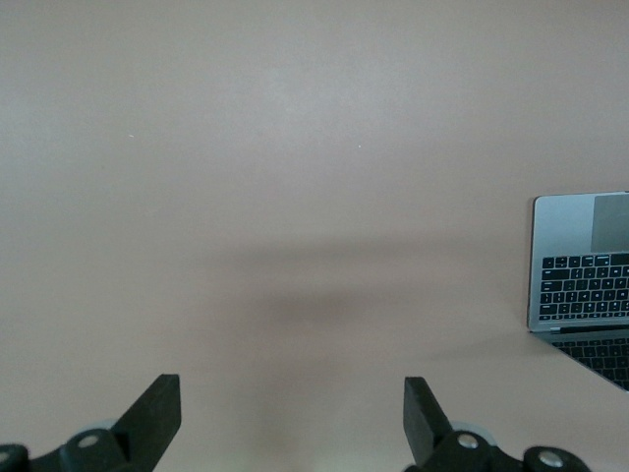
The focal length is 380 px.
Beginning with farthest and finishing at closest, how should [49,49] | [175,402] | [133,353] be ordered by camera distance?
[133,353], [49,49], [175,402]

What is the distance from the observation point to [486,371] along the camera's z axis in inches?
23.76

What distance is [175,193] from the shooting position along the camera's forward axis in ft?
1.83

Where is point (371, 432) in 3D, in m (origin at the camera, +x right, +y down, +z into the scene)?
(0.089, 0.318, 0.628)

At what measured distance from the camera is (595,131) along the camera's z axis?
0.53m

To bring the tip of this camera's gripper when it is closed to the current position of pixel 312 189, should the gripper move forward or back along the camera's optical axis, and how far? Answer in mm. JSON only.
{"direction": "forward", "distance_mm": 388}

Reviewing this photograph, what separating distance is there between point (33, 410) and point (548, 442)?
2.820 ft

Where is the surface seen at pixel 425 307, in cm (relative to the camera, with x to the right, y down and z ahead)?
(16.5, 10.3, 58.5)

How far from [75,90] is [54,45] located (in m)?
0.06

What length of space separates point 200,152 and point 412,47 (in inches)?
12.91

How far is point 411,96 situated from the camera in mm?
525

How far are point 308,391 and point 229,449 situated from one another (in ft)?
0.57

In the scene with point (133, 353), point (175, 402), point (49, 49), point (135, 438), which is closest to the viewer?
point (135, 438)

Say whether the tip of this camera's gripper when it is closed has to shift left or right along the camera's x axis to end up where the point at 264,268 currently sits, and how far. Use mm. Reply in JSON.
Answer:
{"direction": "left", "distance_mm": 69}

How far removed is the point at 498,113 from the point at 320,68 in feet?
0.84

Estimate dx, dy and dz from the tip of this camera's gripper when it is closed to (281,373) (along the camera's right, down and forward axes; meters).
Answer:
(-0.047, 0.151, 0.446)

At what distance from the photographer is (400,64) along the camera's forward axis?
517mm

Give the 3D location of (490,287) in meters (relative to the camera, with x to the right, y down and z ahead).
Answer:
(0.264, 0.072, 0.577)

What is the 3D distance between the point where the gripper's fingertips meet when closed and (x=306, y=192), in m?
0.41

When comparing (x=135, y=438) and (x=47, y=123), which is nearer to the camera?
(x=135, y=438)

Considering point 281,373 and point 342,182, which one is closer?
point 342,182

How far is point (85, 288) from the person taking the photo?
590 millimetres

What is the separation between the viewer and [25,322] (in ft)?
1.98

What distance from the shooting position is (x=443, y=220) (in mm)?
558

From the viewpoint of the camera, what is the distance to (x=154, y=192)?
558 millimetres

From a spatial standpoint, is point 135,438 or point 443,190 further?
point 443,190

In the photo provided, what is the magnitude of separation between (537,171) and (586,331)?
0.26 m
